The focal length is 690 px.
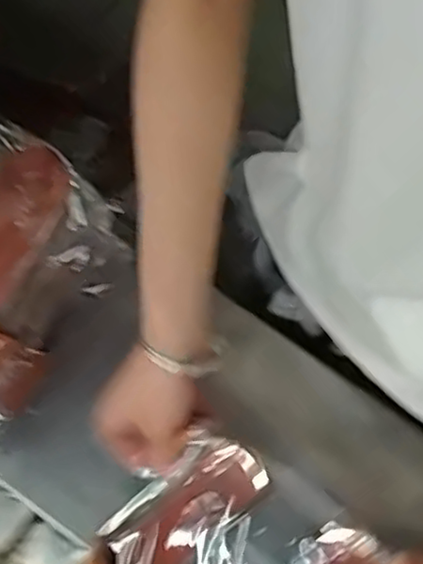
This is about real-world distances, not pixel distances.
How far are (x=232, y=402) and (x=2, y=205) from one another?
10.75 inches

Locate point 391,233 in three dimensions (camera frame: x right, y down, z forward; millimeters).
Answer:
(93, -25, 357)

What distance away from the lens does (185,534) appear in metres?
0.468

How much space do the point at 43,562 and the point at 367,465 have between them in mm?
295

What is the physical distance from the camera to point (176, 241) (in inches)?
17.74

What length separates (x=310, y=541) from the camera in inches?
17.89

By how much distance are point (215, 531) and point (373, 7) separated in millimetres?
332

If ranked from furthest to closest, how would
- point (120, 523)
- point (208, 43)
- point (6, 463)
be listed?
point (6, 463)
point (120, 523)
point (208, 43)

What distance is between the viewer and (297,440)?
0.631 m

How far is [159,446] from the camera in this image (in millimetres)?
486

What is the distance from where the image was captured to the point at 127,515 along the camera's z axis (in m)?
0.495

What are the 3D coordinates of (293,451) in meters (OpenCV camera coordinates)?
(0.076, 0.157, 0.626)

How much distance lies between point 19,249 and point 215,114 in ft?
0.538

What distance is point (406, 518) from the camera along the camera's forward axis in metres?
0.589

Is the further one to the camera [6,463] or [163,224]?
[6,463]

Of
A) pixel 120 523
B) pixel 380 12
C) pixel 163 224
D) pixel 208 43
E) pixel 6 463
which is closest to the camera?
pixel 380 12

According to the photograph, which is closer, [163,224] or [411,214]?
[411,214]

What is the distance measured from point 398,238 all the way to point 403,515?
0.335m

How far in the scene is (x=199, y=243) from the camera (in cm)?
45.4

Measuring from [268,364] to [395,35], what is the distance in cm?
41.6

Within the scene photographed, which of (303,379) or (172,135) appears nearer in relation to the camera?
(172,135)

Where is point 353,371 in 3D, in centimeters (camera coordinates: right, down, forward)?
(13.5, 8.5, 65.1)

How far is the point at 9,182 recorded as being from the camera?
1.616 feet
